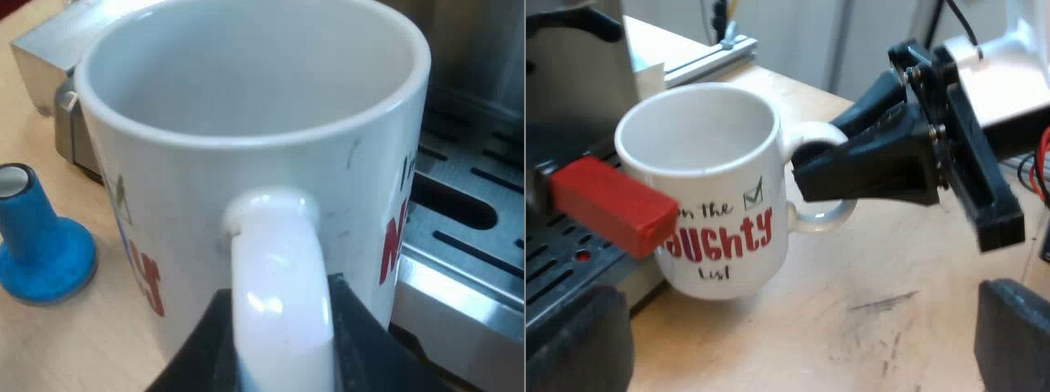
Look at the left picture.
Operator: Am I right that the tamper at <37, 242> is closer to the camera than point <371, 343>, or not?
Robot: no
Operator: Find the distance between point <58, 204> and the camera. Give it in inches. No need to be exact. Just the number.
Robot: 13
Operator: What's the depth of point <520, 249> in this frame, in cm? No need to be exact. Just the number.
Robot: 25
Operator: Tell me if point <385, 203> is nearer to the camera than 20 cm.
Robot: yes
